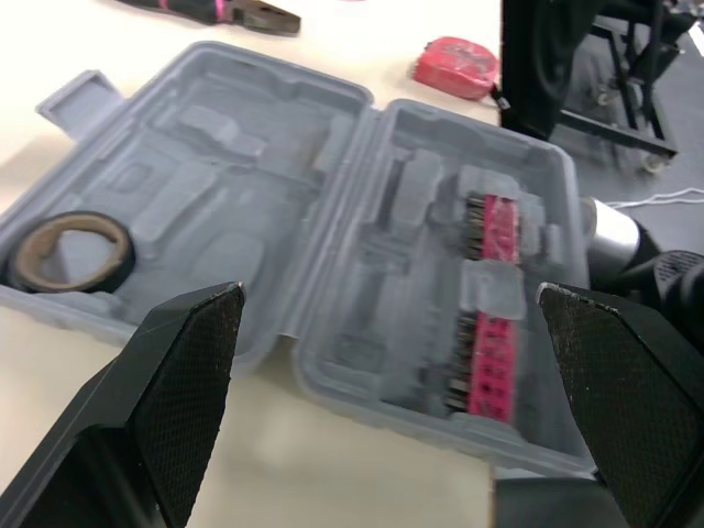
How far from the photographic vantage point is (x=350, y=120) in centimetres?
25.3

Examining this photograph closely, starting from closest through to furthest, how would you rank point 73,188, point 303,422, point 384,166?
point 303,422
point 73,188
point 384,166

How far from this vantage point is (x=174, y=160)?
0.223 m

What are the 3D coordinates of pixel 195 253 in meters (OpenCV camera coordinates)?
(-0.071, -0.005, 0.193)

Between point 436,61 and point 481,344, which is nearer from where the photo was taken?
point 481,344

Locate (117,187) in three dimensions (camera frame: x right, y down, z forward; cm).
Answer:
(-11.4, -3.7, 20.5)

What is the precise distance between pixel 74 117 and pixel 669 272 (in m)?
0.348

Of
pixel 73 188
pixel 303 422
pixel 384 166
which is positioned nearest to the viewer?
pixel 303 422

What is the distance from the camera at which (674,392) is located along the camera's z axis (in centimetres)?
6.1

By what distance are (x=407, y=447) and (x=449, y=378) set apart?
3.2 cm

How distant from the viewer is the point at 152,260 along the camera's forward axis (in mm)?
187

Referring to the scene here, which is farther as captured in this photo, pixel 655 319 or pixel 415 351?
pixel 415 351

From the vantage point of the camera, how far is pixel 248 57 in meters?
0.269

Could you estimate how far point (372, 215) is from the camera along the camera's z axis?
0.214 m

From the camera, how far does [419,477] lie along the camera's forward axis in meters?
0.159

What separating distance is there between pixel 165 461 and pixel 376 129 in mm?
217

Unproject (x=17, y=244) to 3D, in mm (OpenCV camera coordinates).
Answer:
(-136, -9, 173)

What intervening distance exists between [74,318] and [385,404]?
117mm

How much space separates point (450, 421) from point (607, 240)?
0.872 ft

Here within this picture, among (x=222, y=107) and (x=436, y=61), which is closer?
(x=222, y=107)

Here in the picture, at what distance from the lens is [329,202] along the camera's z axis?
210 mm

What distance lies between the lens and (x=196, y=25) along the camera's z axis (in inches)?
12.61
